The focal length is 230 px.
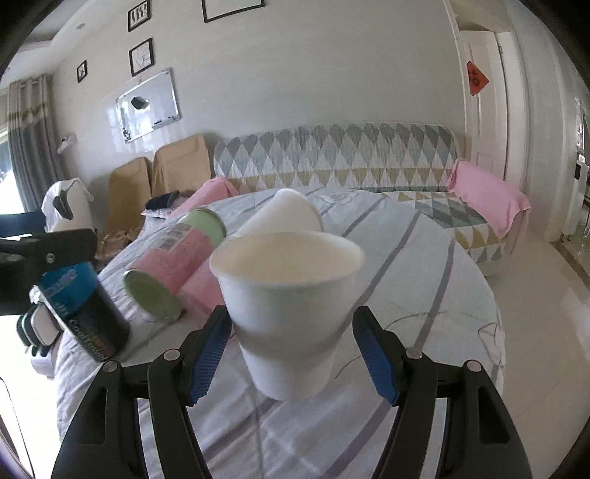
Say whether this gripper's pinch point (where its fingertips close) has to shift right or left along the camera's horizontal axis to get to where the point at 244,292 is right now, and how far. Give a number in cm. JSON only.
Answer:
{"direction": "left", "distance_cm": 1.9}

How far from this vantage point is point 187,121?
127.6 cm

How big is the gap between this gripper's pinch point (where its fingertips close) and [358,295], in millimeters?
80

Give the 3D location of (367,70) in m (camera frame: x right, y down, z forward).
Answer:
(0.483, -1.159, 1.039)

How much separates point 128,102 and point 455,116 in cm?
248.2

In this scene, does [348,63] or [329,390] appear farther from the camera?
[348,63]

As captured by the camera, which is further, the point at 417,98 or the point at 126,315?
the point at 417,98

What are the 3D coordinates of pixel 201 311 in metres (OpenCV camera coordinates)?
(-0.066, 0.044, 0.155)

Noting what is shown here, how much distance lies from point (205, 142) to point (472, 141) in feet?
6.622

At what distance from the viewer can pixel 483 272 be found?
0.838 m

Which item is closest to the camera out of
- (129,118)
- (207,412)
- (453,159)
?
(207,412)

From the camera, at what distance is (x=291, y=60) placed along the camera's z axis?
3.431 feet

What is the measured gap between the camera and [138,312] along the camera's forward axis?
20.7cm

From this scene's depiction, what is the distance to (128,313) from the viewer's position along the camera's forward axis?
207mm

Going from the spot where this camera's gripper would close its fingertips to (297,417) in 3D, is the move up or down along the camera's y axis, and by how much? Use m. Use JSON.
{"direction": "down", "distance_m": 0.062}

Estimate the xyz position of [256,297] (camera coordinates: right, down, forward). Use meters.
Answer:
(-0.013, 0.017, 0.082)

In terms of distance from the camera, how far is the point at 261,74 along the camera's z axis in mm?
1104

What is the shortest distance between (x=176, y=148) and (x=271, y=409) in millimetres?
1688

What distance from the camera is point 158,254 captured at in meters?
0.182

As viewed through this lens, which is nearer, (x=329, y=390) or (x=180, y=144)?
(x=329, y=390)

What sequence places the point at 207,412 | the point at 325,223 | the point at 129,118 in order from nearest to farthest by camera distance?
the point at 207,412 < the point at 325,223 < the point at 129,118

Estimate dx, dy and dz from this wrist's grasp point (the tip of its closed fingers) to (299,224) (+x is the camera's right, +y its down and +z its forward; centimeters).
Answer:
(0.6, -6.3, 8.7)

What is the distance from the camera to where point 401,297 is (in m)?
0.174

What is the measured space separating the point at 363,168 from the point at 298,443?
1.318m

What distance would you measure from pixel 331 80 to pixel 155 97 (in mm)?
1248

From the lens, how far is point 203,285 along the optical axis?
0.153 meters

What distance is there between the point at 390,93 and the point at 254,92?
88.3 centimetres
